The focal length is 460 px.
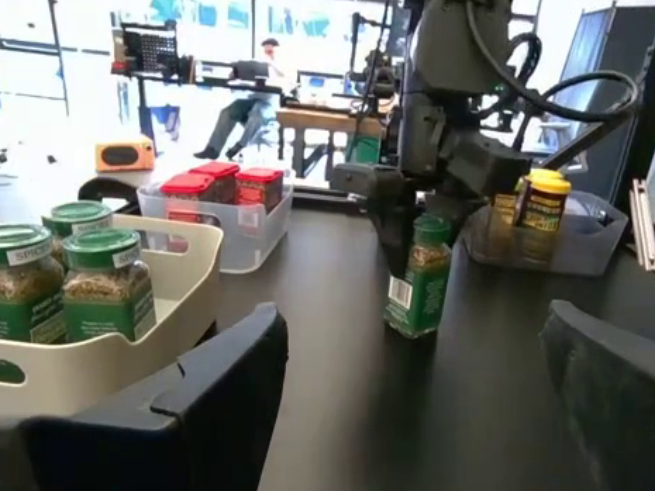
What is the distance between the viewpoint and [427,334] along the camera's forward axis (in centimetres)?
44.3

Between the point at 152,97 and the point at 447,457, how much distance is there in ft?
11.397

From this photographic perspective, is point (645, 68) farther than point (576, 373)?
Yes

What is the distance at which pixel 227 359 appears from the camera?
0.077 metres

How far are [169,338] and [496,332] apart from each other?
310mm

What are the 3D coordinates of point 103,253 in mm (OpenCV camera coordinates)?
(-149, 6, 321)

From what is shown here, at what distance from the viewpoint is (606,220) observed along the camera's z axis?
61.2 centimetres

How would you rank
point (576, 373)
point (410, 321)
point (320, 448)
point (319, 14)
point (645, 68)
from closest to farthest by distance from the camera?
point (576, 373)
point (320, 448)
point (410, 321)
point (645, 68)
point (319, 14)

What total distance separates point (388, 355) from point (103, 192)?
442 mm

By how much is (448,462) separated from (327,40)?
3434mm

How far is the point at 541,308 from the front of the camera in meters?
0.499

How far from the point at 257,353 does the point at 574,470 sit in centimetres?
30.6

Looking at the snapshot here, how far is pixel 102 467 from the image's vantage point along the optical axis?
46mm

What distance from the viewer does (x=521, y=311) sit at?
1.611 ft

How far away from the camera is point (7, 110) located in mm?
3676

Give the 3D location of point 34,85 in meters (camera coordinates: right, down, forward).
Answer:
(-2.175, -1.200, 3.610)

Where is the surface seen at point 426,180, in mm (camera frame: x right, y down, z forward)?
(81, -53, 365)

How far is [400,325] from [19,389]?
0.292 meters

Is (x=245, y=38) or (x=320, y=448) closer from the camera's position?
(x=320, y=448)

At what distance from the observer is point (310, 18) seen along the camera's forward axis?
328.2 cm

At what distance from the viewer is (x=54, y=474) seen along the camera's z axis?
0.041m

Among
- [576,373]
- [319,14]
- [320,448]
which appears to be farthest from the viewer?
[319,14]

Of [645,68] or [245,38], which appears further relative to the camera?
[245,38]
